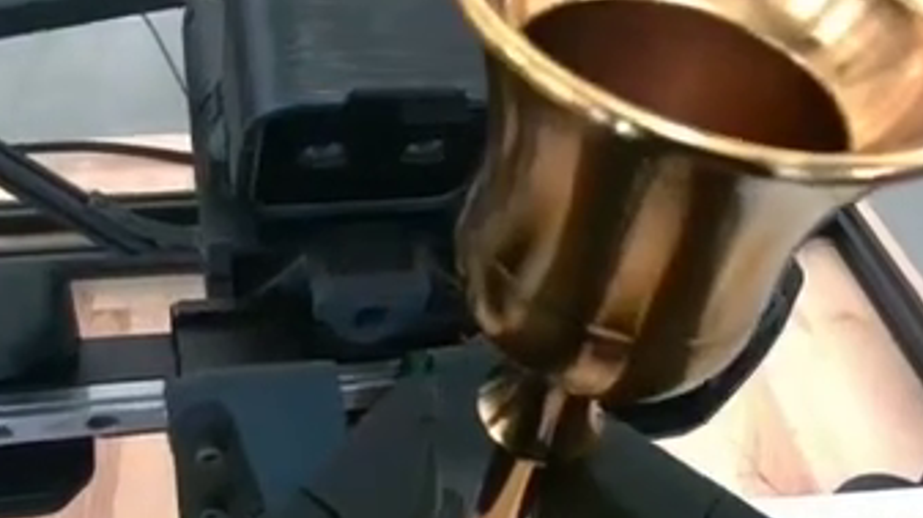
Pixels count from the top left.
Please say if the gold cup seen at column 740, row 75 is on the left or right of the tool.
right
